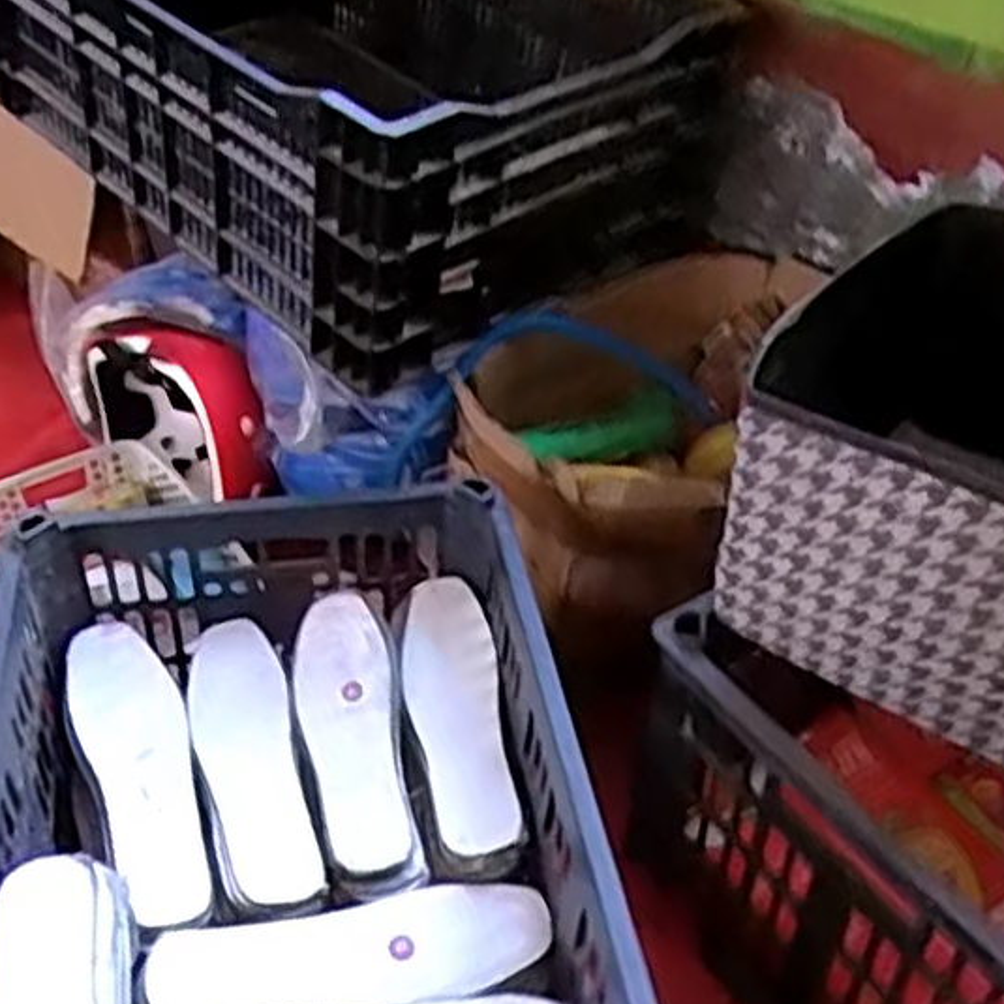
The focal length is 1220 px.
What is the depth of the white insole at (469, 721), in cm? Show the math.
Edges: (434, 577), (480, 868)
Real size ≈ 19.9 cm
Apparent size = √((480 - 434)² + (868 - 577)²) = 295 px
Depth = focal length · real size / apparent size = 1220 · 19.9 / 295 = 82.3 cm
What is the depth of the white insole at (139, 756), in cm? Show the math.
Edges: (100, 623), (185, 925)
Real size ≈ 20.5 cm
Apparent size = √((185 - 100)² + (925 - 623)²) = 314 px
Depth = focal length · real size / apparent size = 1220 · 20.5 / 314 = 79.6 cm
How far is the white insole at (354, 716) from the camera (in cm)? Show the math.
Edges: (332, 593), (368, 878)
Real size ≈ 19.1 cm
Apparent size = √((368 - 332)² + (878 - 593)²) = 287 px
Depth = focal length · real size / apparent size = 1220 · 19.1 / 287 = 81.2 cm
